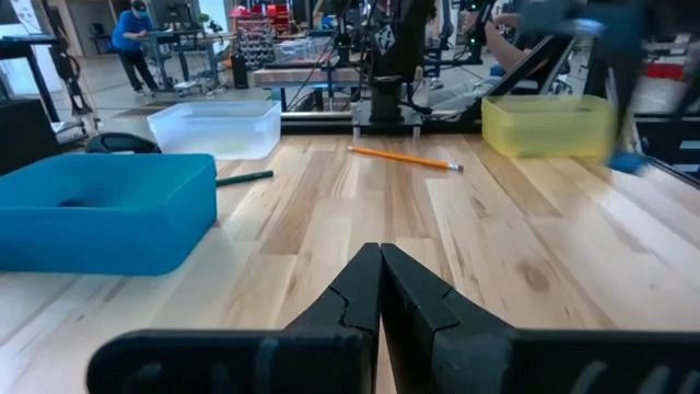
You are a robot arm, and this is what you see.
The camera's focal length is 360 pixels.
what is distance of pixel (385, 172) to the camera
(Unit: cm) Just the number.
49.0

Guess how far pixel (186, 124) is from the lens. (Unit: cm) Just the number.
53.2

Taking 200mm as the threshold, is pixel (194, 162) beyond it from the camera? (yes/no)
Yes

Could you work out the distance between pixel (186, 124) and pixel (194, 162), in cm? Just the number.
18.9

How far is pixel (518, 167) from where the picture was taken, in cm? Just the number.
49.2

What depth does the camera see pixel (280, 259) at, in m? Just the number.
0.318

